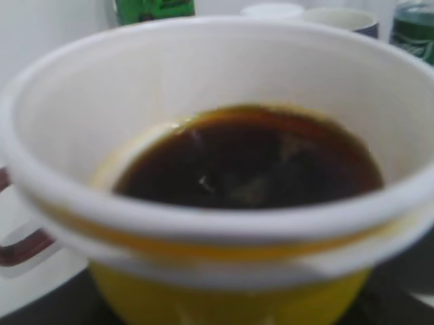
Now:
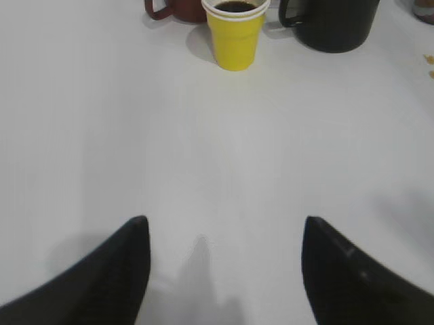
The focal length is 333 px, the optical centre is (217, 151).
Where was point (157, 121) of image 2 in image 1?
out of view
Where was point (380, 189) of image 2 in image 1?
out of view
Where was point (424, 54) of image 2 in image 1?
out of view
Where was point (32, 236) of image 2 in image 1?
out of view
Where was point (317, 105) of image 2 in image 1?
out of view
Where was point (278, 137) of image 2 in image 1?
out of view
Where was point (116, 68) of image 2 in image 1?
out of view
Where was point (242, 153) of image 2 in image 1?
out of view
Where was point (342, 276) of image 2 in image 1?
on the gripper
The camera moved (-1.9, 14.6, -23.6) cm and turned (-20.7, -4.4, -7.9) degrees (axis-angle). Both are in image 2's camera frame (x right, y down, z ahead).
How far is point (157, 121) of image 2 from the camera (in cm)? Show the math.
Same point in image 1: out of view, so can't triangulate
Depth by eye ≈ 35.6 cm
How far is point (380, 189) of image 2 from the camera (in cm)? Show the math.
Same point in image 1: out of view, so can't triangulate
Depth by eye ≈ 29.9 cm
